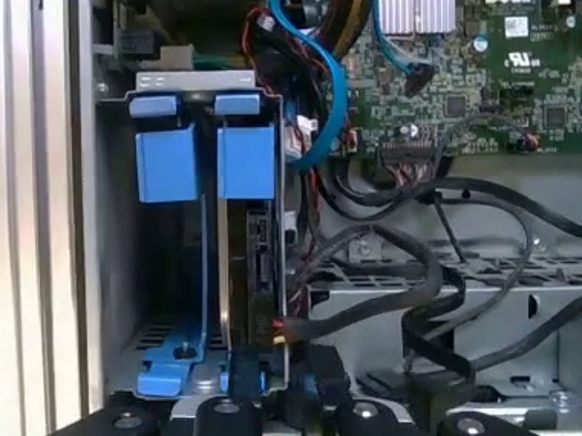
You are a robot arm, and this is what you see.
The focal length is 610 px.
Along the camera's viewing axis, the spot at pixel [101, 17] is 23 centimetres out.
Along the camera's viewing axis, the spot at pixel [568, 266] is 34 centimetres out.
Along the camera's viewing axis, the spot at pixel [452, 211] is 38 centimetres out.
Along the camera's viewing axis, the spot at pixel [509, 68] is 36 centimetres out.
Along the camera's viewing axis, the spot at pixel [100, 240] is 22 centimetres out.
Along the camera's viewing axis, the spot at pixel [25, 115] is 37 centimetres out.
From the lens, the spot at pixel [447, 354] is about 28 centimetres away.
